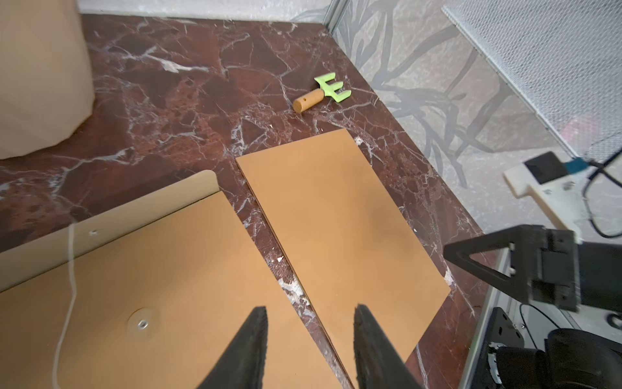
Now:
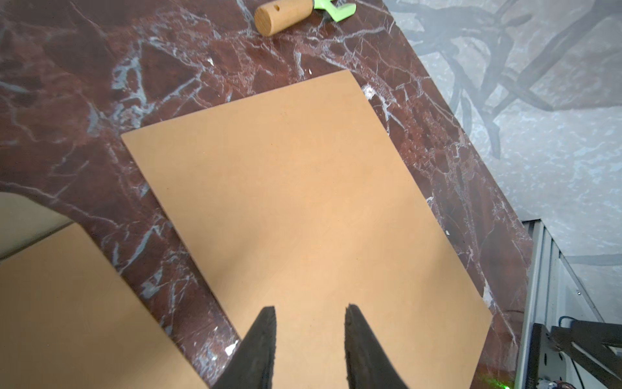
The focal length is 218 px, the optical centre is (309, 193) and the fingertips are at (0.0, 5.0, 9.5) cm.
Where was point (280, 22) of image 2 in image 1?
[306, 105]
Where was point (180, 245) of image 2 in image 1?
[258, 208]
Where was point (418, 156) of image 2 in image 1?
[393, 180]
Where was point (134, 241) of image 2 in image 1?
[240, 203]
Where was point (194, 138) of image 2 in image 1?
[265, 162]
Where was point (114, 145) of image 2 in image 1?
[232, 162]
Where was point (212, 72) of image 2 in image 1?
[271, 131]
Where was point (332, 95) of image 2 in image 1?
[334, 142]
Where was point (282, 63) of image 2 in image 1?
[306, 125]
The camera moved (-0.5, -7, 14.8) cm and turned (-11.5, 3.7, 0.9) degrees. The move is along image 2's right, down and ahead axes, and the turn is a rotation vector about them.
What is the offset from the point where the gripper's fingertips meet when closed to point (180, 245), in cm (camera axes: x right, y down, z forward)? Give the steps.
In image 1: (258, 208)
Lens distortion: small
With the camera's turn undone = (258, 208) rotated by (11.5, -3.7, -0.9) degrees = (242, 165)
Parallax in y = 165 − 245 = -80 px
Pixels from centre = 165 − 193 = -28 px
Depth = (focal length × move down − pixels from centre × move ahead) / parallax = (218 × (-7) − (-28) × 14.8) / (-80) = (-1526 − (-414.4)) / (-80) = -1111.6 / (-80) = 13.9 cm
Right of the camera ≈ -8.2 cm
Down from the camera ≈ 3.1 cm
From the fingertips = (right, down, depth) − fingertips = (-8.2, 3.1, 13.9) − (0.0, 5.0, 9.5) = (-8.2, -1.9, 4.4) cm
Would the fingertips close on that exact spot? no
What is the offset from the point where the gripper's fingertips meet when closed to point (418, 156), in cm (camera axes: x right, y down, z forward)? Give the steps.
In image 1: (393, 180)
Lens distortion: small
With the camera's turn undone = (393, 180) rotated by (11.5, -3.7, -0.9) degrees = (379, 135)
Parallax in x = 379 − 418 = -39 px
Pixels from centre = 379 − 309 = 70 px
Depth = (focal length × move right − pixels from centre × move ahead) / parallax = (218 × (-0.5) − 70 × 14.8) / (-39) = (-109 − 1036) / (-39) = -1145 / (-39) = 29.4 cm
Right of the camera ≈ 14.7 cm
Down from the camera ≈ -4.7 cm
From the fingertips = (right, down, depth) − fingertips = (14.7, -4.7, 29.4) − (0.0, 5.0, 9.5) = (14.7, -9.7, 19.9) cm
Would the fingertips close on that exact spot? no
